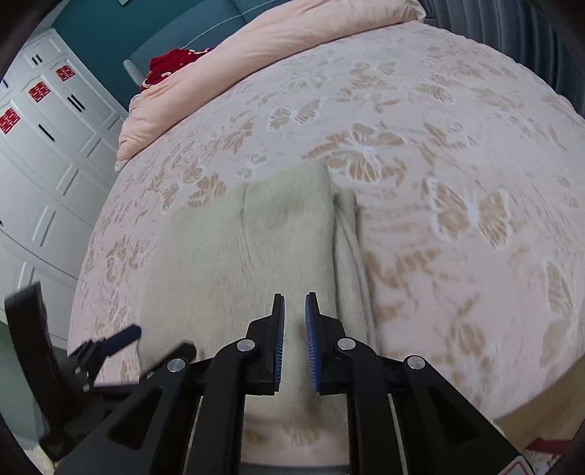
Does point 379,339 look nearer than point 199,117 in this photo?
Yes

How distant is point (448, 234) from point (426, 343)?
111 millimetres

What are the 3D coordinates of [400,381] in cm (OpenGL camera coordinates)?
(3.7, -4.7, -6.2)

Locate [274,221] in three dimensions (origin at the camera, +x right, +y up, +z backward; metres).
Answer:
(-0.018, 0.022, -0.203)

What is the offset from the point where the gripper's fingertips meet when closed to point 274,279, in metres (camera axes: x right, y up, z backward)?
(-0.016, 0.011, -0.043)

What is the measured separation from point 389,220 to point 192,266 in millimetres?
210

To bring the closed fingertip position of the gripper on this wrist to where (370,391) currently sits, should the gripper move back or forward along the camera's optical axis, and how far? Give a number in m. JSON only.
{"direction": "back", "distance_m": 0.074}

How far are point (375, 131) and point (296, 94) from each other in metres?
0.28

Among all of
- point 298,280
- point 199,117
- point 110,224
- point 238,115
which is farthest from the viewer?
point 199,117

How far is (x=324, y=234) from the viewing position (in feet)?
0.58

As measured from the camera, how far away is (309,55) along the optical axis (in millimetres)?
645

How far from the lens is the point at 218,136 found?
499mm

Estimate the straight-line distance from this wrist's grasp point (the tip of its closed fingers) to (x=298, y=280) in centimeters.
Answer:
3.7

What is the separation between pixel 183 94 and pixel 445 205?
3.253 ft

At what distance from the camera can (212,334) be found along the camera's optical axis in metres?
0.17

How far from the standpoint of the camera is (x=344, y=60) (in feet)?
1.66

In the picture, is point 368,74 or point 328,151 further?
point 368,74

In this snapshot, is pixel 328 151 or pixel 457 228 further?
pixel 328 151

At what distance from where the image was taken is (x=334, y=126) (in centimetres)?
34.1

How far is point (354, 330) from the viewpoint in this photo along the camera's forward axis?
5.84 inches

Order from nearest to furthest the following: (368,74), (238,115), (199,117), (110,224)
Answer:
(368,74)
(238,115)
(110,224)
(199,117)

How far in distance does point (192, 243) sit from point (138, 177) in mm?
674

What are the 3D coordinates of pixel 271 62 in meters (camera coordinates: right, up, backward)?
(-0.095, 0.763, -0.708)

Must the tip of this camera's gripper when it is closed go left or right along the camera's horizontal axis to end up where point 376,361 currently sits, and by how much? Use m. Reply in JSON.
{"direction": "right", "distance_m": 0.027}

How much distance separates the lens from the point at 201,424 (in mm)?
43

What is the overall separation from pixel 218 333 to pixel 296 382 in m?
0.07

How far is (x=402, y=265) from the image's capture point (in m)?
0.20
